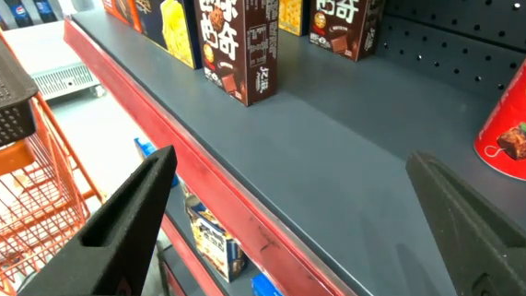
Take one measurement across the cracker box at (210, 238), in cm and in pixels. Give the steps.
Real size ≈ 16.2 cm
Opposite edges: (186, 210), (239, 273)
Size in pixels = √((239 - 186)² + (273 - 210)²) = 82 px
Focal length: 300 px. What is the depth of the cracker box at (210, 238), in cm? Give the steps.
Depth = focal length · real size / size in pixels = 300 · 16.2 / 82 = 59.3 cm
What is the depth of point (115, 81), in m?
0.411
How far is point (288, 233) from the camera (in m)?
0.232
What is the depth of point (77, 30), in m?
0.502
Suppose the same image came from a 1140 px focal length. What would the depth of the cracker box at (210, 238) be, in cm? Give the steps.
Depth = focal length · real size / size in pixels = 1140 · 16.2 / 82 = 225.2 cm
